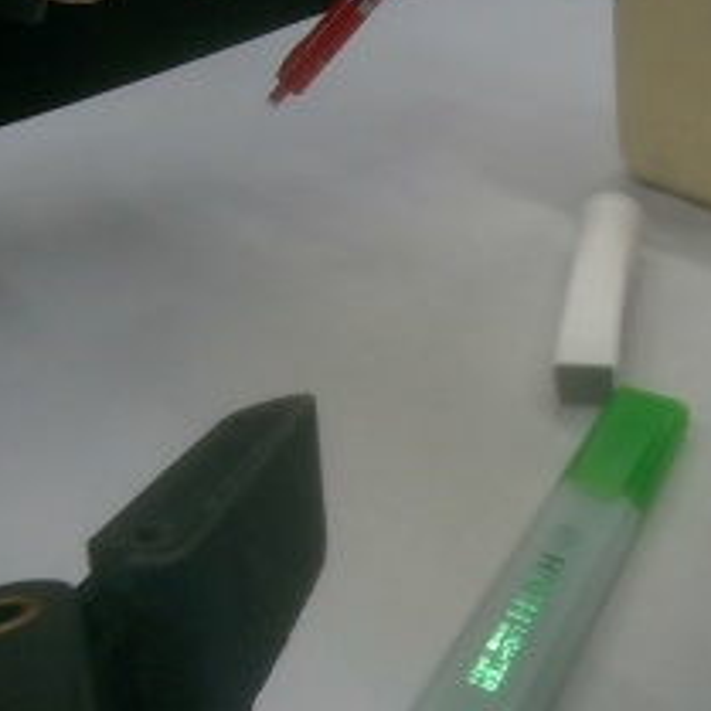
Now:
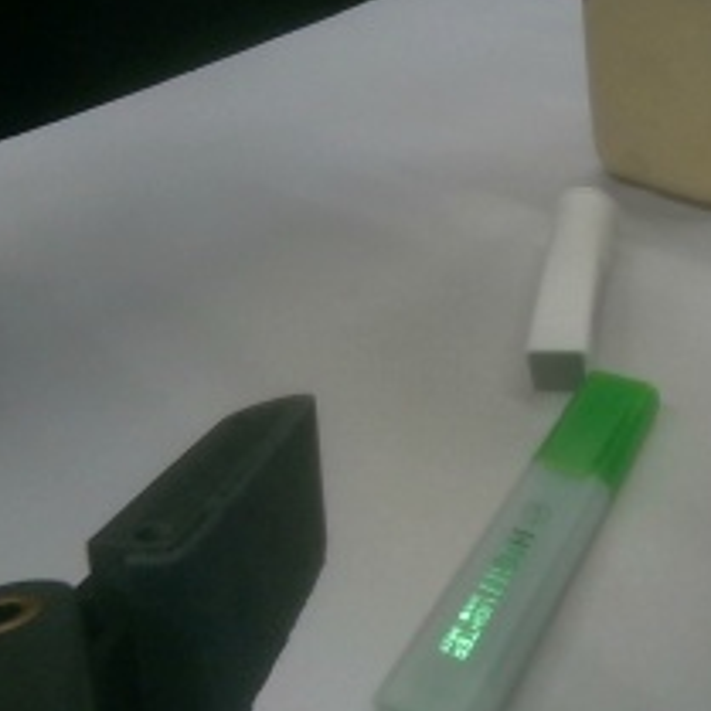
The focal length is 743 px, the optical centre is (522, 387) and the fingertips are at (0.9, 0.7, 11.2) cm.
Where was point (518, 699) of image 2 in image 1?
out of view
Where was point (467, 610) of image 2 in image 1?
[496, 639]
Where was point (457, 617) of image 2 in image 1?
[485, 647]
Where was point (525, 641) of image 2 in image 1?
[555, 671]
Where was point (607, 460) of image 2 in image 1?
[637, 482]
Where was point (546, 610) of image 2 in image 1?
[575, 638]
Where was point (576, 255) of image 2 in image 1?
[603, 265]
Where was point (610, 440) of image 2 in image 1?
[641, 461]
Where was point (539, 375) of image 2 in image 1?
[565, 389]
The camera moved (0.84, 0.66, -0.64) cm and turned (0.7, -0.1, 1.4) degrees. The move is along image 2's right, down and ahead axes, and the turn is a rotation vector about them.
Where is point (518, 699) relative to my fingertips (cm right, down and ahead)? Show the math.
Match in image 1: out of view, so can't triangulate
Depth by eye ≈ 16.8 cm
Right of the camera = (x − centre x) × depth / focal length = (518 − 522) × 16.8 / 743 = -0.1 cm
Down from the camera = (y − centre y) × depth / focal length = (699 − 387) × 16.8 / 743 = 7.1 cm
From the fingertips = (right, down, depth) − fingertips = (-0.1, 7.1, 16.8) − (0.9, 0.7, 11.2) = (-1.0, 6.4, 5.6) cm
Between the fingers? no
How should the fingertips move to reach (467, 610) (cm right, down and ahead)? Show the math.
Match in image 1: (496, 639)
Lens distortion: small
Corrected for the turn = (496, 639) rotated by (-0.7, 0.1, -1.4) degrees = (503, 650)
Parallax in y = 650 − 610 = 40 px
Pixels from centre = 650 − 387 = 263 px
Depth = (focal length × move down − pixels from centre × move ahead) / parallax = (743 × 0.66 − 263 × (-0.64)) / 40 = (490.38 − (-168.32)) / 40 = 658.7 / 40 = 16.5 cm
Right of the camera = (x − centre x) × depth / focal length = (467 − 522) × 16.5 / 743 = -1.2 cm
Down from the camera = (y − centre y) × depth / focal length = (610 − 387) × 16.5 / 743 = 5.0 cm
From the fingertips = (right, down, depth) − fingertips = (-1.2, 5.0, 16.5) − (0.9, 0.7, 11.2) = (-2.1, 4.3, 5.3) cm
Between the fingers? no
